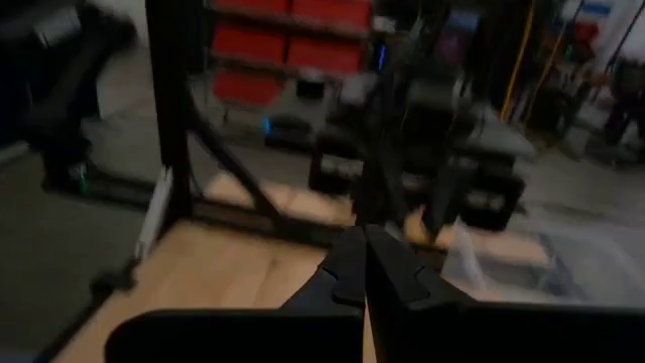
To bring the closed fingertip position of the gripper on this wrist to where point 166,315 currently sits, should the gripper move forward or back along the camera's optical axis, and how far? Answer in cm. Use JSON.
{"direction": "back", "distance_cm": 7.4}

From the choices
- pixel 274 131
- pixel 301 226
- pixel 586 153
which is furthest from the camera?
pixel 586 153

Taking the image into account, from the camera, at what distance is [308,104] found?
1.05 metres

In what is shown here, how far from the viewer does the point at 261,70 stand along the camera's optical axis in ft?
7.47

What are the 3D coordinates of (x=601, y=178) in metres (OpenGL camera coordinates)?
(2.660, 0.050, -3.124)

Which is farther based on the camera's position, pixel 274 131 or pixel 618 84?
pixel 618 84

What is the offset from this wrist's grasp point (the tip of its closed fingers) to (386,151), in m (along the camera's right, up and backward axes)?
(0.044, 0.047, -0.182)

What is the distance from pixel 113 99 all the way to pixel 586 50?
4602 mm

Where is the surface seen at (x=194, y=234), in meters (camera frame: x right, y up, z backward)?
(-0.241, -0.093, -0.603)

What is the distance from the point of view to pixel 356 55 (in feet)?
7.08

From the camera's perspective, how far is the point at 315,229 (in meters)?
0.61

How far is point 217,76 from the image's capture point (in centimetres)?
234.7

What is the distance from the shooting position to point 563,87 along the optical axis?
3.62m

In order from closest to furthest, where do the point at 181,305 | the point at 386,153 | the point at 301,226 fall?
the point at 386,153 → the point at 181,305 → the point at 301,226

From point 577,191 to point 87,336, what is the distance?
11.411 feet

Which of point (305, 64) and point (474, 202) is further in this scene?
point (305, 64)

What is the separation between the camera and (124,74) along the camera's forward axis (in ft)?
10.28

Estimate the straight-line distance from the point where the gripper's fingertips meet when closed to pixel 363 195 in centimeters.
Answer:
19.5

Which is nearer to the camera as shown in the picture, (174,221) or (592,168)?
(174,221)

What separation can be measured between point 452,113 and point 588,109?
4.49m

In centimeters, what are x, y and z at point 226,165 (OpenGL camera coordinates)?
(-15.3, 2.8, -50.9)

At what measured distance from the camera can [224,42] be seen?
2232 millimetres

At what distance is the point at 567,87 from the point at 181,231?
172.58 inches

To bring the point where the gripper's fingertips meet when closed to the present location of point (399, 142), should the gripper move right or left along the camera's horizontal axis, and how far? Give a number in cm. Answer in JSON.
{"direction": "right", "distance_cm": 6.0}

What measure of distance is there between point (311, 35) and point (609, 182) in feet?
10.14

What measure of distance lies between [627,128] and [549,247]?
13.793 feet

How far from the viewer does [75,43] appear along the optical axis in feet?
1.80
